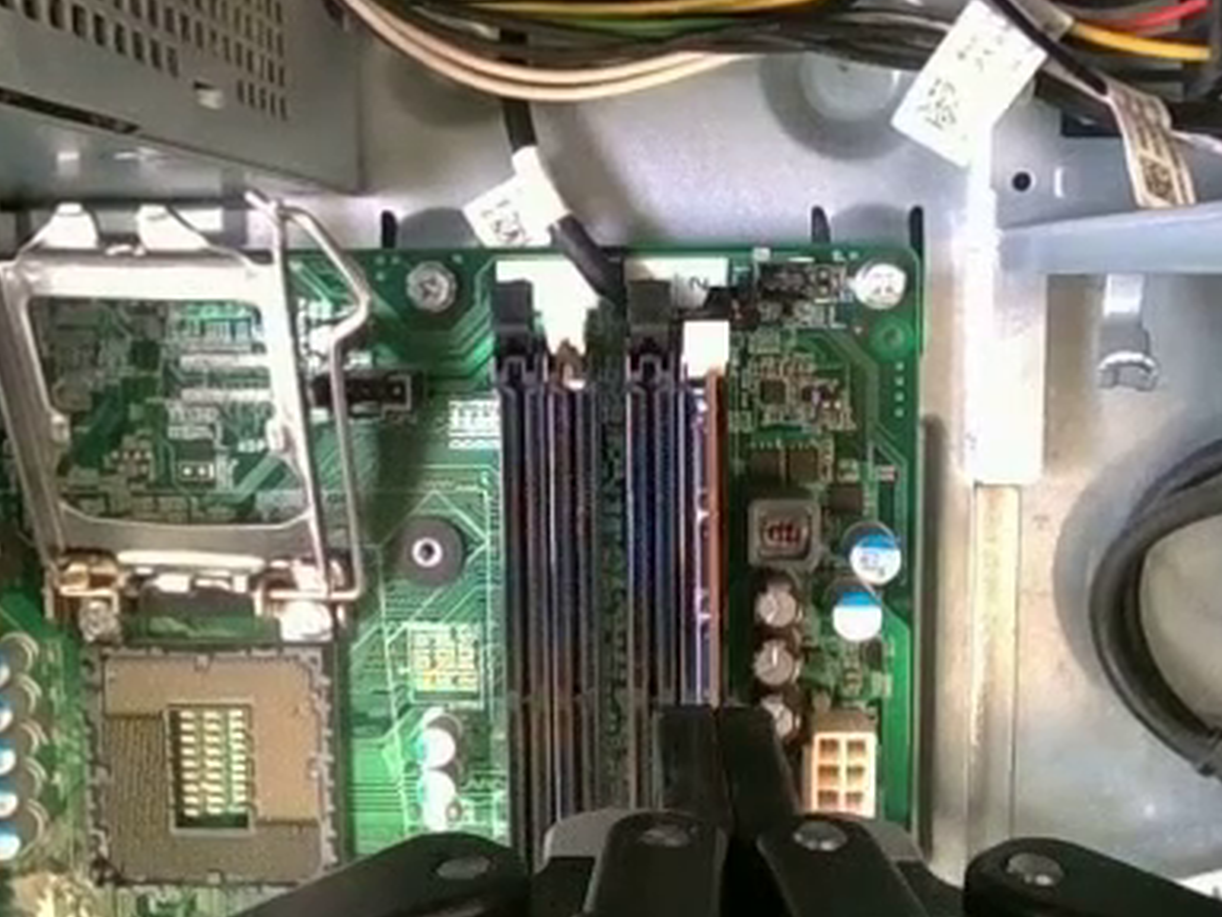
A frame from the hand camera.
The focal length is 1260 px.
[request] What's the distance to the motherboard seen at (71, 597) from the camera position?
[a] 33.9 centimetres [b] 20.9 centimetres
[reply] b
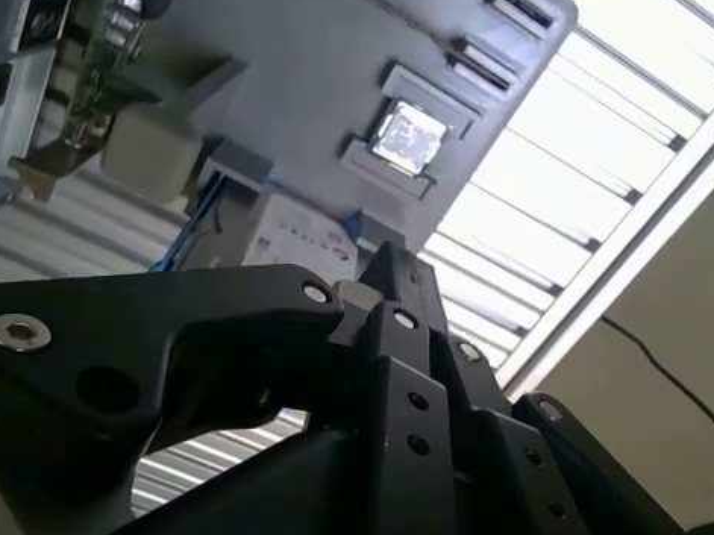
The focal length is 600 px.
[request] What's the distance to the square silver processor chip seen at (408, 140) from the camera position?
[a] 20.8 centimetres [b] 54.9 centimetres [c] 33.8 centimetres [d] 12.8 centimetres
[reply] c
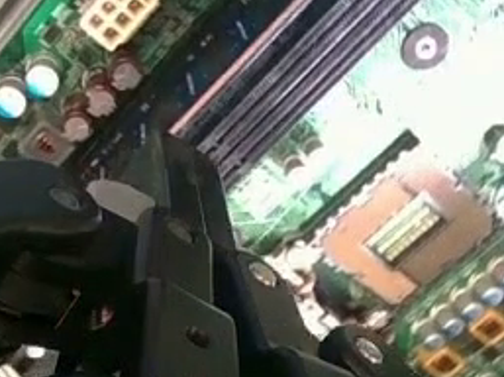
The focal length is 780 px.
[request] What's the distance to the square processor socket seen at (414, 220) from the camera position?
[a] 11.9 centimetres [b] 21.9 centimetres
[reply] b
